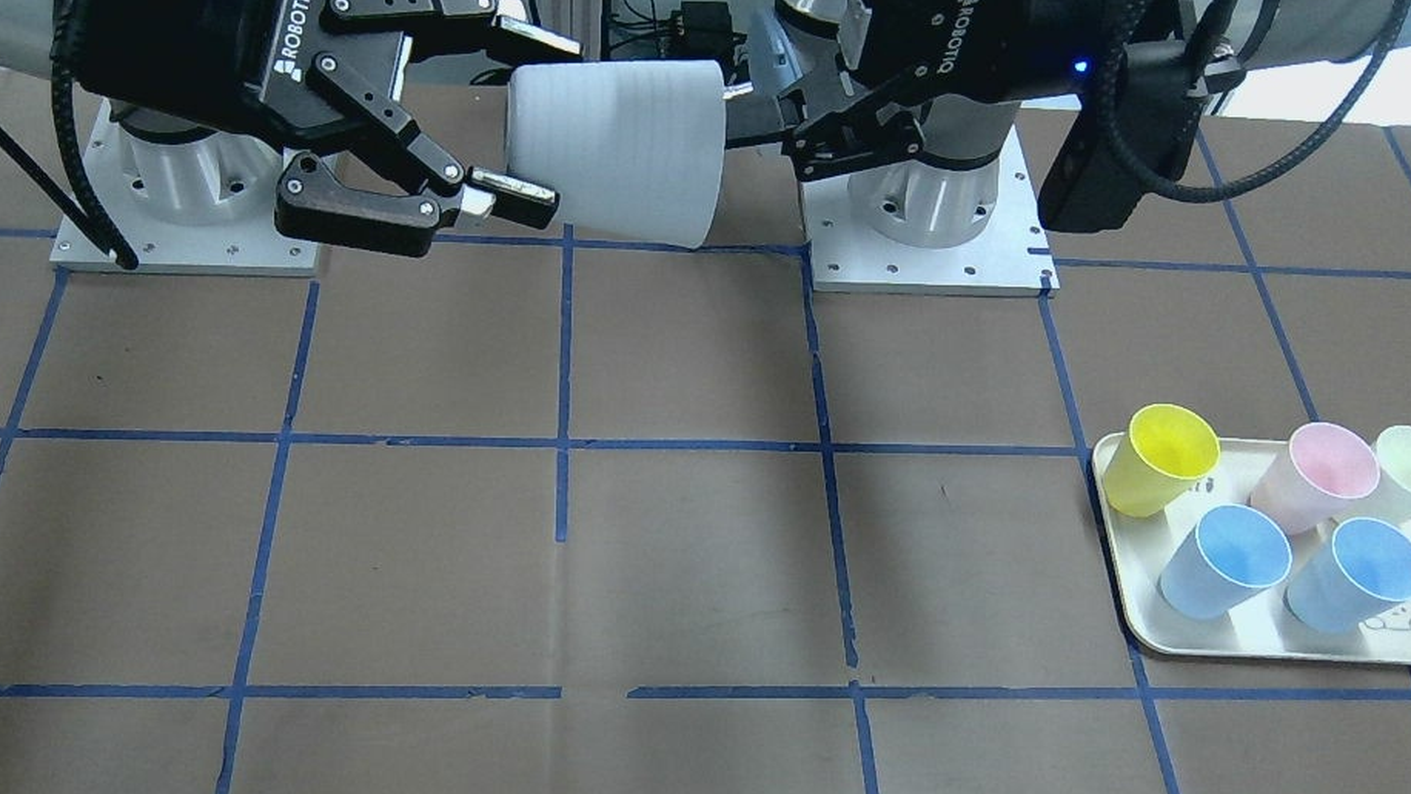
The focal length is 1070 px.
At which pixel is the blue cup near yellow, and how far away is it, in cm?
(1233, 551), 89.3 cm
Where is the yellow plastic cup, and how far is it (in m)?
(1163, 452), 0.945 m
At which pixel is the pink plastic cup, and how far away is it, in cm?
(1325, 467), 93.7 cm
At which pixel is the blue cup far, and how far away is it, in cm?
(1370, 568), 88.8 cm
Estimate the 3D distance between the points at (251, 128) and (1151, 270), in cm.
97.8
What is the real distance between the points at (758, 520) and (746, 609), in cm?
8.8
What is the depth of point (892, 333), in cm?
104.6
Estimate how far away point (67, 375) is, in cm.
98.6
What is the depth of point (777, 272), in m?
1.084
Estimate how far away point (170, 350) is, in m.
0.996
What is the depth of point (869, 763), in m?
0.834
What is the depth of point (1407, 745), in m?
0.861
